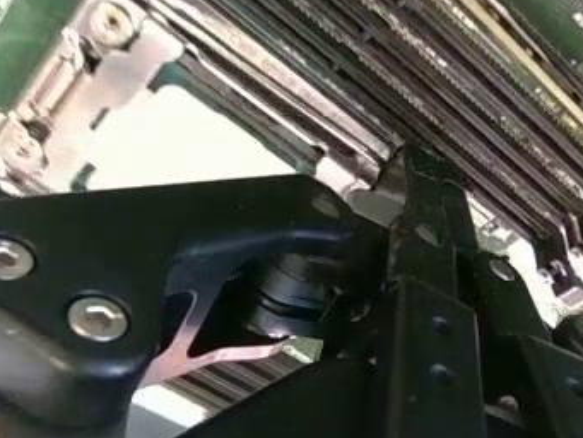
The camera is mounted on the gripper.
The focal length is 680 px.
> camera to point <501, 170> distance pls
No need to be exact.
0.16 metres.
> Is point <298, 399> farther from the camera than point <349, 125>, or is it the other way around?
Point <349, 125>.
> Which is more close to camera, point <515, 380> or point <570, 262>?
Point <515, 380>.
